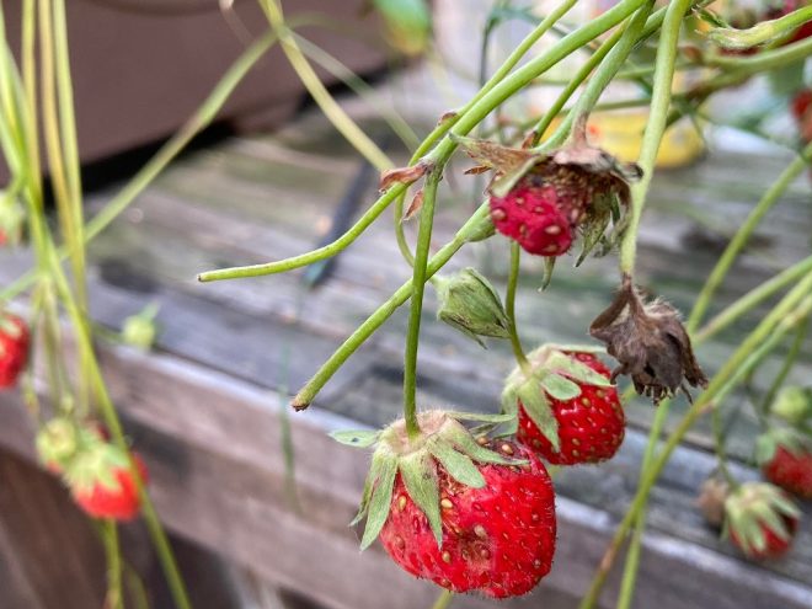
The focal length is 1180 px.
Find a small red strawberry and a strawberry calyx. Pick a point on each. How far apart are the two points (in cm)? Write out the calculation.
Small red strawberry: pixel (457, 503), depth ≈ 15.1 cm
Strawberry calyx: pixel (421, 464), depth ≈ 15.0 cm
Difference across the image ≈ 0.7 cm
Depth difference = 15.1 - 15.0 = 0.1 cm
Distance = √(difference across the image² + depth difference²) = √(0.7² + 0.1²) = 0.7 cm
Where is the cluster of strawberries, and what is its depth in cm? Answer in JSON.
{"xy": [784, 482], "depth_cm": 22.6}
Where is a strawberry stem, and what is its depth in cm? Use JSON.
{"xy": [417, 299], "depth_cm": 13.0}
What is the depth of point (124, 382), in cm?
31.8
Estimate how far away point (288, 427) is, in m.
0.27
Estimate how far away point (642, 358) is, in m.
0.12
